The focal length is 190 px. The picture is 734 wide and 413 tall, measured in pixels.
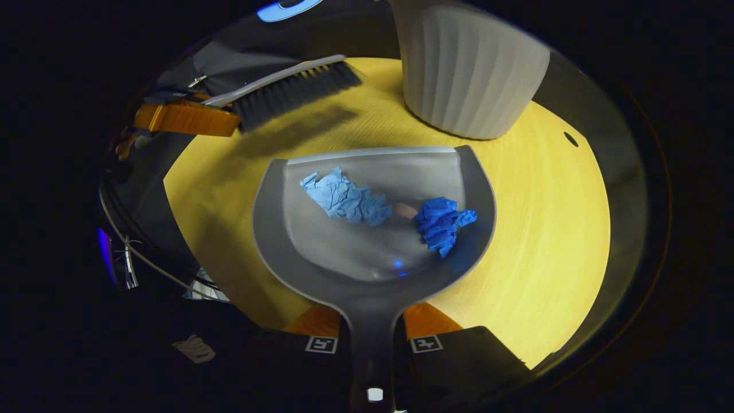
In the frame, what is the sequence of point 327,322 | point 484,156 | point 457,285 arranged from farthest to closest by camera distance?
point 484,156 → point 457,285 → point 327,322

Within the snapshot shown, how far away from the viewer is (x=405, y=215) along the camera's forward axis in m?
0.164

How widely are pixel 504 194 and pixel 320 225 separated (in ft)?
0.685

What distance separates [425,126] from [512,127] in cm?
17.1

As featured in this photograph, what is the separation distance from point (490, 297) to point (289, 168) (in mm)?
260

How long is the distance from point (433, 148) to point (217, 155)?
40.3cm

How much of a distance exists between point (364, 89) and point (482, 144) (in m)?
0.251

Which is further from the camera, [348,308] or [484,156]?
[484,156]

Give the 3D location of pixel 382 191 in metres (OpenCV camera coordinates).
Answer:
(0.013, -0.021, 0.173)

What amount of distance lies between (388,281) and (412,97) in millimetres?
258

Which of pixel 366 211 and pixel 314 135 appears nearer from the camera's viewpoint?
pixel 366 211

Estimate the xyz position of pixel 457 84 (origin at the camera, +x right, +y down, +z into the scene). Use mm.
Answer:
(94, -151, 130)

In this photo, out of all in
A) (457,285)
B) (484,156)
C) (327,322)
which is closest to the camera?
(327,322)

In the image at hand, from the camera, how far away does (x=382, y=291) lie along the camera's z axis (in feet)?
0.418

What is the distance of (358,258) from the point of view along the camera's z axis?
0.510ft

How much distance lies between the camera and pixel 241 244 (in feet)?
0.621

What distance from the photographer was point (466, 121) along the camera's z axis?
0.177 metres

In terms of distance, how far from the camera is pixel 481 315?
0.410ft

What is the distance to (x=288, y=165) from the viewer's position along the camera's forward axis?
0.611ft

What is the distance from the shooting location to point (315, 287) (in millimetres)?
125

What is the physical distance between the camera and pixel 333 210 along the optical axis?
172 millimetres

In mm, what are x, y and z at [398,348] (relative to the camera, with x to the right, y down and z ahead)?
(15, 78, 66)

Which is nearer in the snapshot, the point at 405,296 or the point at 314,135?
the point at 405,296
